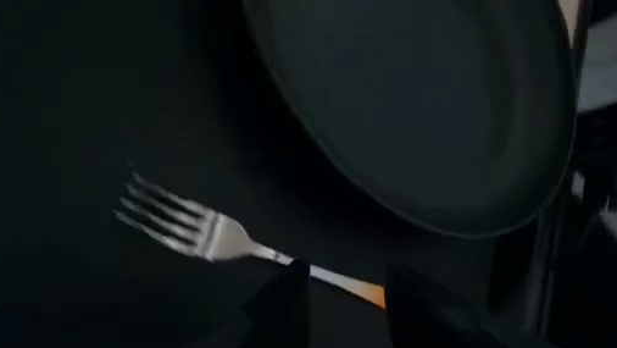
How far in front of the tool tip does the fork handle seen at (345, 283) sit along the tool axis, ignoring sideways offset?
Answer:
81 millimeters
How much up-down offset separates the fork handle seen at (345, 283) from the TCP's approach line in the tool frame?
Answer:
Down by 47 millimeters
